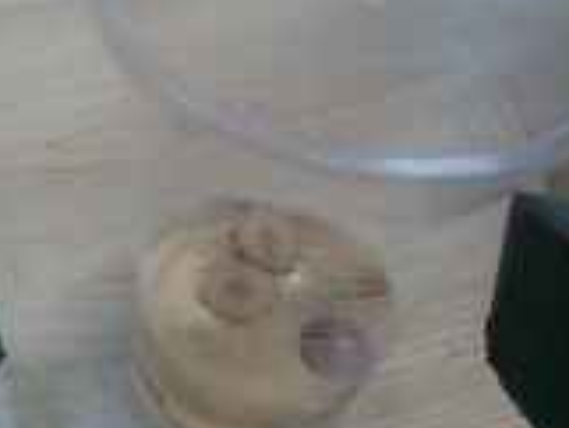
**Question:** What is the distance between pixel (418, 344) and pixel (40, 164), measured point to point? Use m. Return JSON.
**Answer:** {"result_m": 0.105}

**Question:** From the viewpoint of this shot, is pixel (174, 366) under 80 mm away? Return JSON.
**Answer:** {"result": false}

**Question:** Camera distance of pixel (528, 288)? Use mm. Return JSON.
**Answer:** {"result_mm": 101}

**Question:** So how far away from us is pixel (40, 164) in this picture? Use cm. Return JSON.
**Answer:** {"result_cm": 19.6}

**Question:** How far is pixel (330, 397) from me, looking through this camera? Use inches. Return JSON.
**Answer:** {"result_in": 6.4}

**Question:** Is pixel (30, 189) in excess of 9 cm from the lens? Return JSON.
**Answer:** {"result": true}

